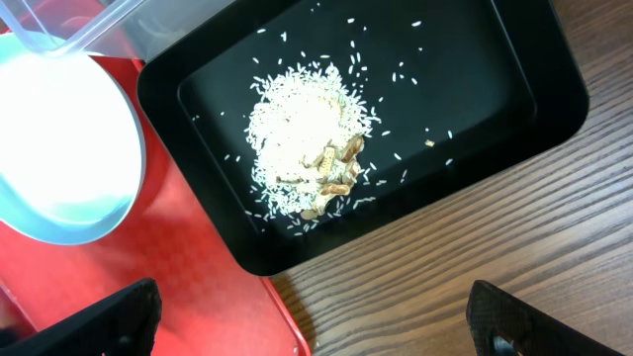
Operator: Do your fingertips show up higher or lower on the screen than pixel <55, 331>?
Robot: Higher
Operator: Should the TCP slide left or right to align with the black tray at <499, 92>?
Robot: Right
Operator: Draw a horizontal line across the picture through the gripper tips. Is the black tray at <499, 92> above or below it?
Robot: Above
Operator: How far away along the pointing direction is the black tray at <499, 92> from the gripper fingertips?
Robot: Roughly 7 in
